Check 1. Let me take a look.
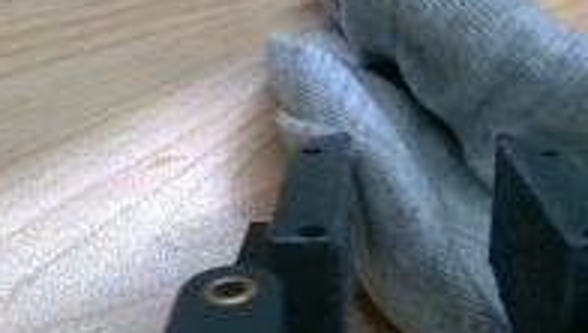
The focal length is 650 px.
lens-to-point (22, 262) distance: 0.110 m
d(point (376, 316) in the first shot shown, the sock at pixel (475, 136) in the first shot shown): 0.039 m
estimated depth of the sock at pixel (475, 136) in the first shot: 0.122 m
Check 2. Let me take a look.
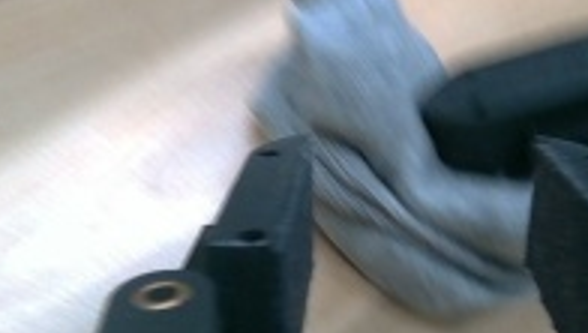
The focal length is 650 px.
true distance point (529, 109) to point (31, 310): 0.096 m
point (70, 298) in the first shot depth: 0.108 m
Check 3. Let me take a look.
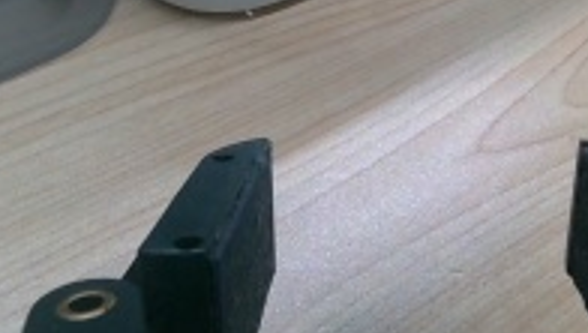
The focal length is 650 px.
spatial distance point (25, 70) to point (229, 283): 0.105 m
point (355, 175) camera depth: 0.145 m
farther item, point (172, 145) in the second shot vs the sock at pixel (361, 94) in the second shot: point (172, 145) in the second shot
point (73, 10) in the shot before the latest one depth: 0.167 m
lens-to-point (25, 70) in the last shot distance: 0.158 m
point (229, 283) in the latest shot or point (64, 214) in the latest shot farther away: point (64, 214) in the latest shot
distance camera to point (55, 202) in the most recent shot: 0.138 m
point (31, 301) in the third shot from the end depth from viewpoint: 0.107 m
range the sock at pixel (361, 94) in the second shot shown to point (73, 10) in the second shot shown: 0.084 m
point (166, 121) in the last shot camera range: 0.152 m
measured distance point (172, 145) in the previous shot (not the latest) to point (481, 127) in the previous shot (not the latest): 0.069 m
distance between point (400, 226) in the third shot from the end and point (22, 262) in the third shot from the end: 0.061 m
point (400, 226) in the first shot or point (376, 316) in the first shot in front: point (400, 226) in the first shot
